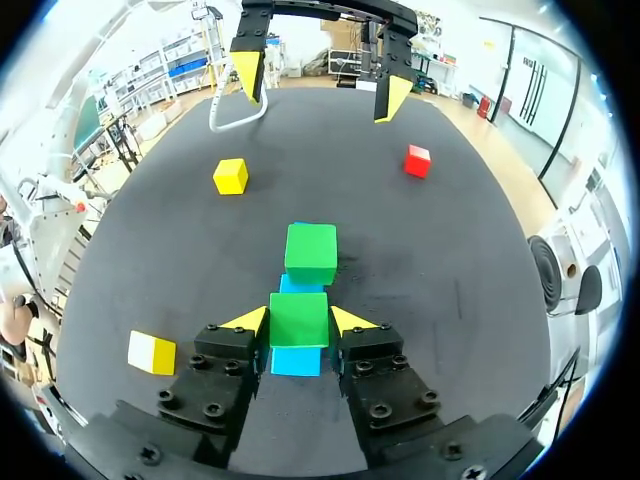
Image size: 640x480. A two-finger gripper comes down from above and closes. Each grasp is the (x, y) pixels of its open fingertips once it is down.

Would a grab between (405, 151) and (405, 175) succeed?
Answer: Yes

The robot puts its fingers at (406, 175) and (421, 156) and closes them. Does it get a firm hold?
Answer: Yes

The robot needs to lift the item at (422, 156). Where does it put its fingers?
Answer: [[398, 156], [432, 170]]

